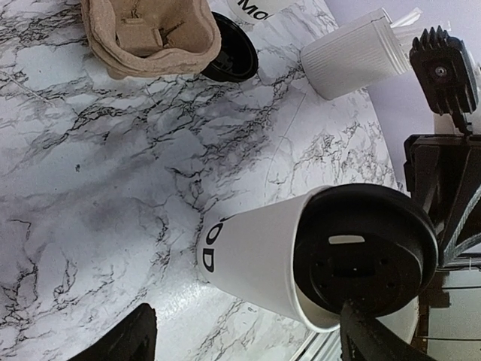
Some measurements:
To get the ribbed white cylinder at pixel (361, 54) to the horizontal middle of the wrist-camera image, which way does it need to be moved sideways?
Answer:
left
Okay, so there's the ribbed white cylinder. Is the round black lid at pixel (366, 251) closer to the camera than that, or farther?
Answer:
closer
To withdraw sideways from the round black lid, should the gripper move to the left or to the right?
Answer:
left
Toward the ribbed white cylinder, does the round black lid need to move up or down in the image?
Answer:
up
